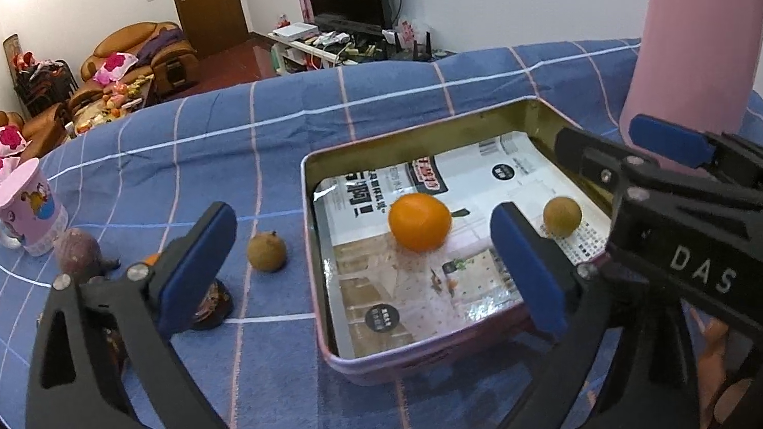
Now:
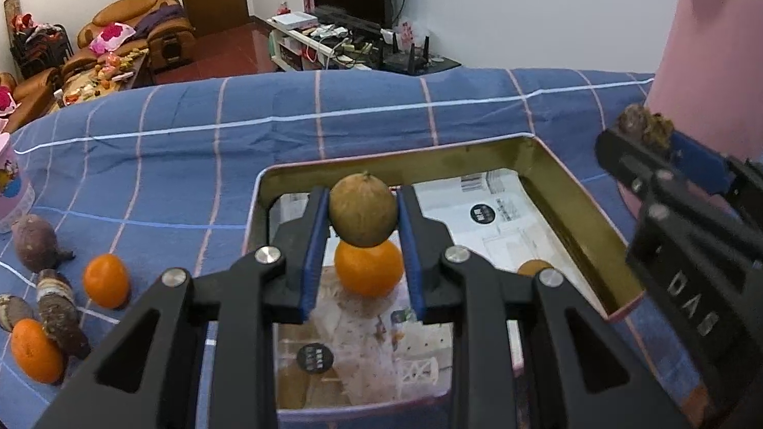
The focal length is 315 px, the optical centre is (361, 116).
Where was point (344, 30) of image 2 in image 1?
[346, 36]
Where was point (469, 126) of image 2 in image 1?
[481, 99]
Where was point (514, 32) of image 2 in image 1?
[511, 18]
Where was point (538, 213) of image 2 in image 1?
[552, 165]
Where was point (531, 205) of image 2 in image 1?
[544, 159]
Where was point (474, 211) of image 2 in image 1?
[495, 170]
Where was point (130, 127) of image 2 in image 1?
[163, 137]
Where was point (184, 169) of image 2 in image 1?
[223, 169]
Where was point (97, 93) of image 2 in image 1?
[108, 121]
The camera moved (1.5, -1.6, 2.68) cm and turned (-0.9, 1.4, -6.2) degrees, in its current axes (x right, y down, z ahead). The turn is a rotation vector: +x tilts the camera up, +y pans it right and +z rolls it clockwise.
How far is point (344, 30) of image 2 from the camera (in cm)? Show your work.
In image 1: (346, 36)
Lens distortion: small
Corrected for the turn = (346, 36) rotated by (0.9, -1.4, 6.2) degrees = (347, 29)
Shift in x = 347 - 344 = 3 px, too small to triangulate
Estimated depth ≈ 166.3 cm
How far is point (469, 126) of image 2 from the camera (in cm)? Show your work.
In image 1: (481, 99)
Lens distortion: small
Corrected for the turn = (481, 99) rotated by (0.9, -1.4, 6.2) degrees = (474, 107)
Shift in y = 107 - 126 = -19 px
Pixels from centre = 107 - 116 = -9 px
Depth = (focal length * move down - pixels from centre * move ahead) / shift = (315 * (-1.6) - (-9) * 2.68) / (-19) = (-504 - (-24.12)) / (-19) = -479.88 / (-19) = 25.3 cm
